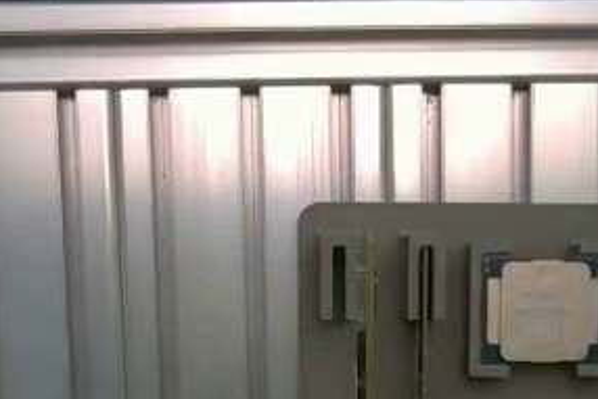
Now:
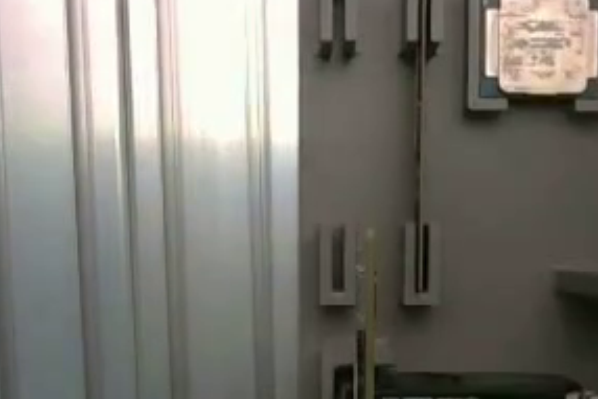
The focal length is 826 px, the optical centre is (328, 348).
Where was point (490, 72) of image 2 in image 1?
[491, 340]
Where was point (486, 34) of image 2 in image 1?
[487, 303]
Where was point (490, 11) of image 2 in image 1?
[491, 281]
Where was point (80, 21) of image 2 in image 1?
[79, 279]
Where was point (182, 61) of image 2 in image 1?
[182, 318]
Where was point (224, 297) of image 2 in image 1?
out of view
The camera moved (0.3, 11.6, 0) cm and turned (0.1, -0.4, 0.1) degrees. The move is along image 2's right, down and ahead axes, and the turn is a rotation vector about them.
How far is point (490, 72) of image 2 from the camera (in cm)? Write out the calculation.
Same point in image 1: (491, 340)
Lens distortion: small
Corrected for the turn = (491, 340) rotated by (-0.1, 0.4, -0.1) degrees = (497, 341)
Parallax in y = 341 − 72 = 269 px
Pixels from centre = 341 − 348 = -7 px
Depth = (focal length × move down − pixels from centre × move ahead) ÷ parallax = (826 × 11.6 − (-7) × 0) ÷ 269 = (9581.6 − 0) ÷ 269 = 9581.6 ÷ 269 = 35.6 cm
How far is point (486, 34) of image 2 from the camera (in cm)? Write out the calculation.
Same point in image 1: (487, 303)
Lens distortion: small
Corrected for the turn = (487, 303) rotated by (-0.1, 0.4, -0.1) degrees = (493, 304)
Parallax in y = 304 − 34 = 270 px
Pixels from centre = 304 − 348 = -44 px
Depth = (focal length × move down − pixels from centre × move ahead) ÷ parallax = (826 × 11.6 − (-44) × 0) ÷ 270 = (9581.6 − 0) ÷ 270 = 9581.6 ÷ 270 = 35.5 cm
